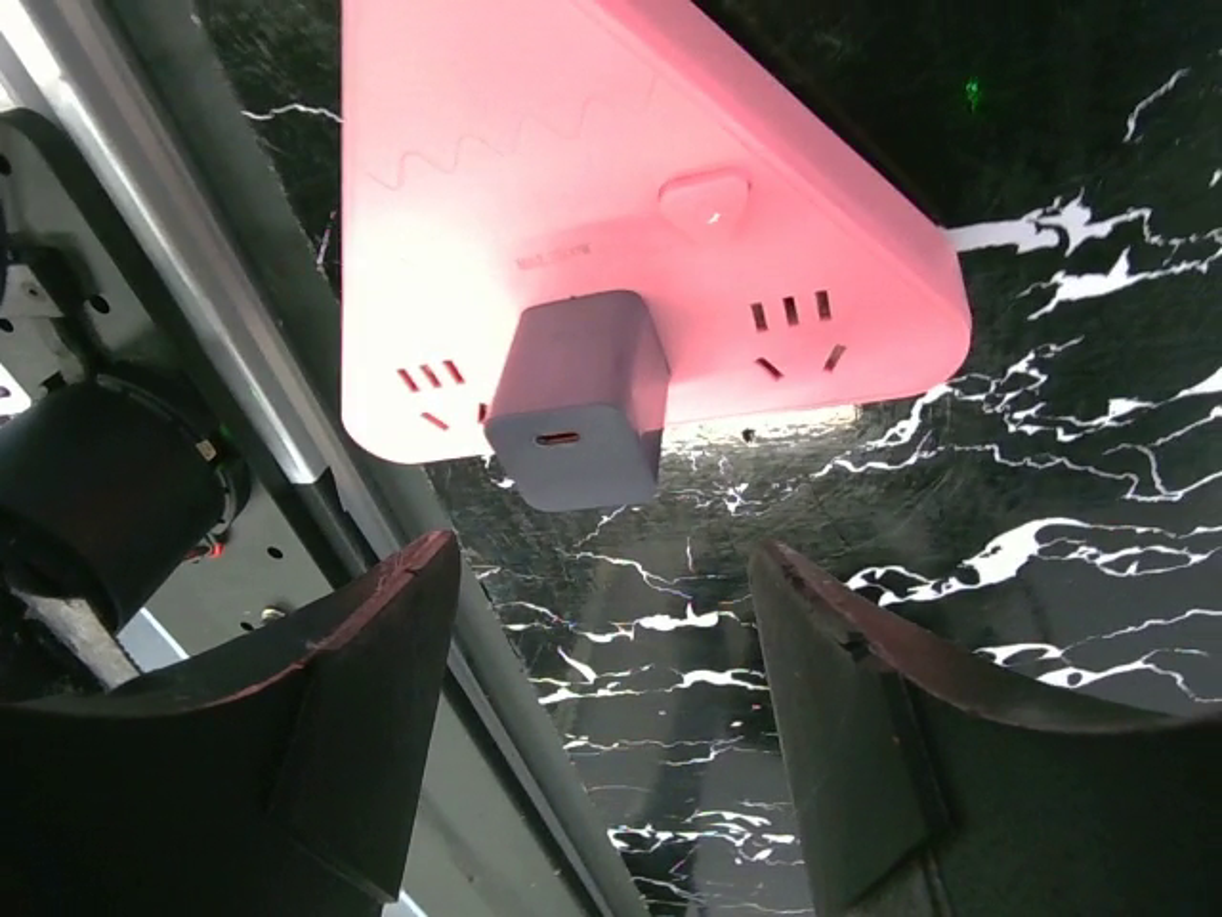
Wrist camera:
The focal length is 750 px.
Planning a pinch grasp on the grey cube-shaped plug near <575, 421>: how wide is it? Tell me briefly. roughly 3.5 cm
